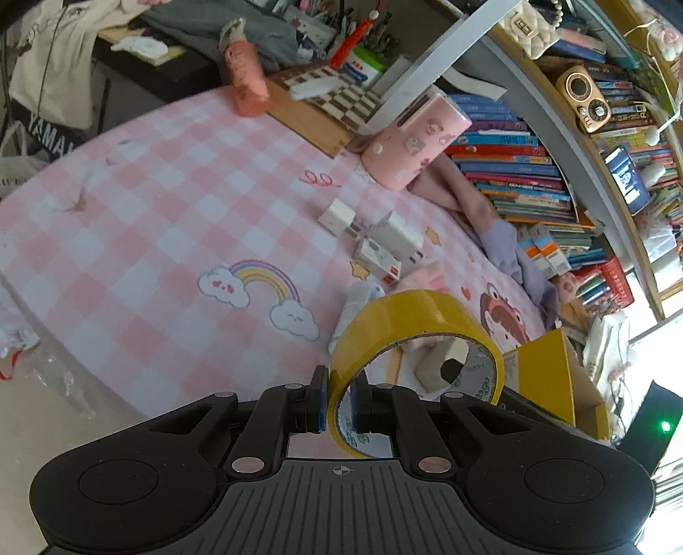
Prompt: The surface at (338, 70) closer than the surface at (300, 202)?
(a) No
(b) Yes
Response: a

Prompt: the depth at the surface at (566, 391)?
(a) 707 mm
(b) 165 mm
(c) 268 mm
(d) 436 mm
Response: c

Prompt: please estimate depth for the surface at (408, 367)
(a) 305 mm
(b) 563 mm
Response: a

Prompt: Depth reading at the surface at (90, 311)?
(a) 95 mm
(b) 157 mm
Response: b

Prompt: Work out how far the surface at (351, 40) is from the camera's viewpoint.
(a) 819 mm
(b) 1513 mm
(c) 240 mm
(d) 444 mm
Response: d

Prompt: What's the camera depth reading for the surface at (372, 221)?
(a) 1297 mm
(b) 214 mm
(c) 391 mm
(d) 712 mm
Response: c

